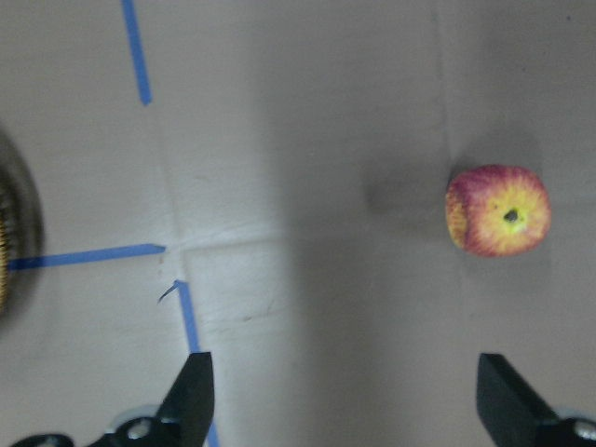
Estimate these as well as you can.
Estimate the distance that separates pixel 57,34 and pixel 209,394. Measure in millimetres.
roughly 342 millimeters
Estimate the distance that separates pixel 317,355 and pixel 303,406. Measure in millimetres.
roughly 53 millimeters
Estimate the distance that separates pixel 238,63 and pixel 574,329. Measure in millimetres.
roughly 359 millimeters
Camera distance of pixel 574,329 in millimetres?
roughly 374 millimeters
Tell me: pixel 480,219 or pixel 317,355, which is nearer the camera?
pixel 480,219
Report the depth value at pixel 238,63. Measure in millimetres.
roughly 345 millimeters
I'd like the distance from the camera to pixel 57,34. Measure in millimetres.
roughly 348 millimeters
